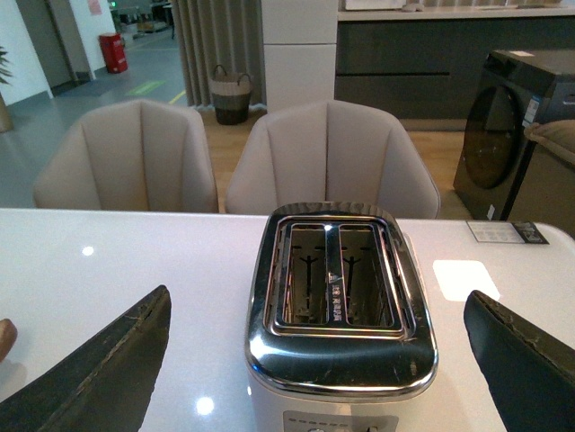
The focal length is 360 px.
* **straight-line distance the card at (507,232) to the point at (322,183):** 17 in
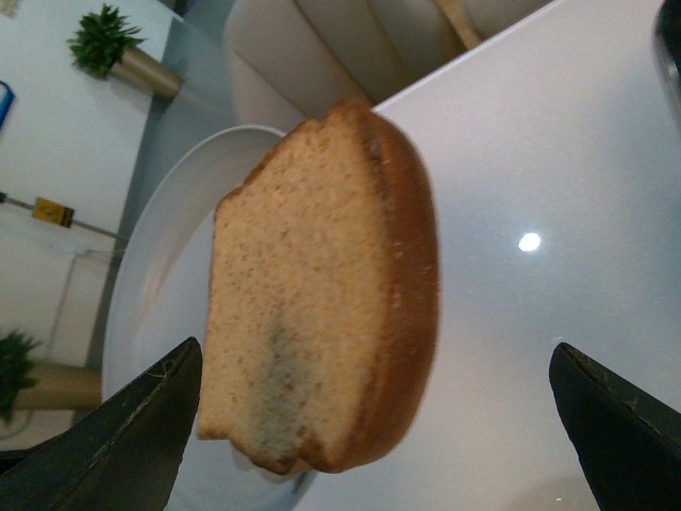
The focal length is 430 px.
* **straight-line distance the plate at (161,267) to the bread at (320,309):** 8 in
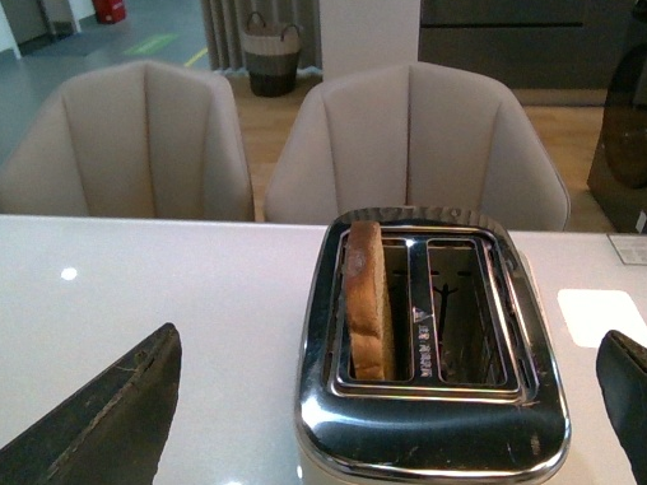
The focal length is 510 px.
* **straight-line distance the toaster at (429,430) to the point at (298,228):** 22 in
